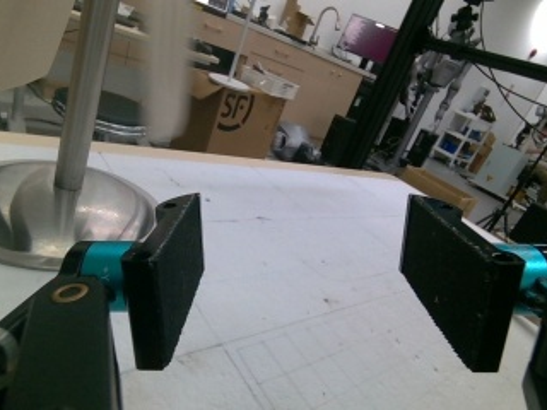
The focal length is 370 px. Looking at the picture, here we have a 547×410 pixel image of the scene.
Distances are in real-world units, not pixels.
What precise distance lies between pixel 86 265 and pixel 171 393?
131 mm

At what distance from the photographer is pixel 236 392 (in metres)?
0.191

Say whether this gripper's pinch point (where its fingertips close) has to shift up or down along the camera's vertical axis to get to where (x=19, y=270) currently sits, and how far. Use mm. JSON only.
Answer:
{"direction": "down", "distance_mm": 30}

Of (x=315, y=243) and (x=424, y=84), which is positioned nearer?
(x=315, y=243)

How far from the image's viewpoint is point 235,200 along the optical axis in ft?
1.293

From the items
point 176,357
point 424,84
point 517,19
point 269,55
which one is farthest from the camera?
point 517,19

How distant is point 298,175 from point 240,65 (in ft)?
5.571

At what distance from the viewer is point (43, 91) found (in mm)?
1872

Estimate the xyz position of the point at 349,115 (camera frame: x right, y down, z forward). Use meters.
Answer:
(0.743, -0.877, 3.635)

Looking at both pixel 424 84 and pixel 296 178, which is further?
pixel 424 84

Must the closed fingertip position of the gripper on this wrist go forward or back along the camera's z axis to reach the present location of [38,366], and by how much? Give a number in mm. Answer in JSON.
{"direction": "back", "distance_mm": 67}

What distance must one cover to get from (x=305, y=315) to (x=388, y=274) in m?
0.143

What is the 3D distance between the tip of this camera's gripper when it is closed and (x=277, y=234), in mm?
248

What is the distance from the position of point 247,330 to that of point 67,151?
6.63 inches

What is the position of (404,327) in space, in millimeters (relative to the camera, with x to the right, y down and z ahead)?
(106, 99, 300)

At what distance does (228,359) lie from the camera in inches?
8.14

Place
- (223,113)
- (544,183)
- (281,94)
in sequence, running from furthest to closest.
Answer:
(544,183)
(281,94)
(223,113)

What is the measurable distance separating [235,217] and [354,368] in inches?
6.98

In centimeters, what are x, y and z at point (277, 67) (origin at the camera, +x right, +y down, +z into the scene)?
(3.5, -111.5, 300.3)

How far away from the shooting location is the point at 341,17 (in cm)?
347.2

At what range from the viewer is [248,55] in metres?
2.822

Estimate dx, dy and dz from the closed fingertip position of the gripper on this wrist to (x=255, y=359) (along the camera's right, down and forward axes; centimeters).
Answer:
(-1.9, 8.2, 10.0)

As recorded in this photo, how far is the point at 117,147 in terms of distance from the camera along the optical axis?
16.01 inches

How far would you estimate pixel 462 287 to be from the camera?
0.081 metres

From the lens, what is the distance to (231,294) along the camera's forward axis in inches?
10.13

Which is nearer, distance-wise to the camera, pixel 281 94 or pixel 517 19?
pixel 281 94

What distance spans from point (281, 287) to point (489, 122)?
16.477 feet
